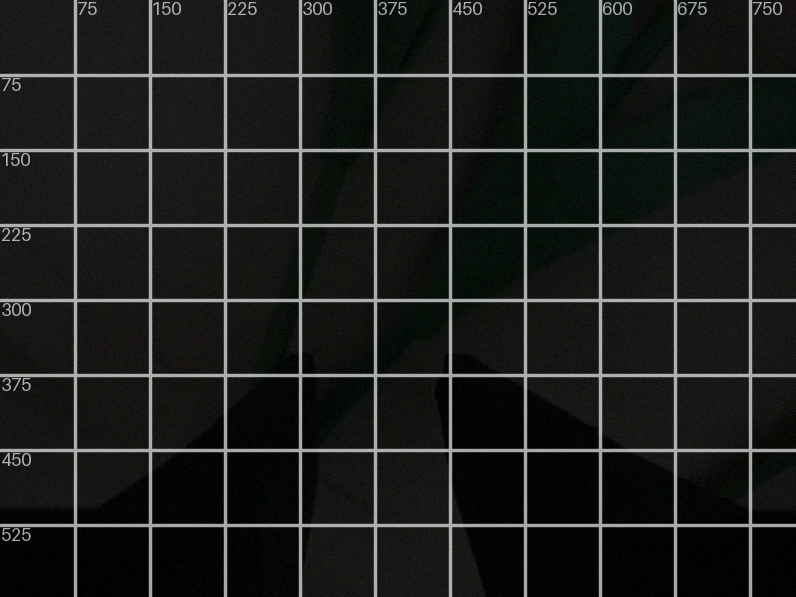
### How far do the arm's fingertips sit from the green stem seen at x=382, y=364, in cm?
0.3

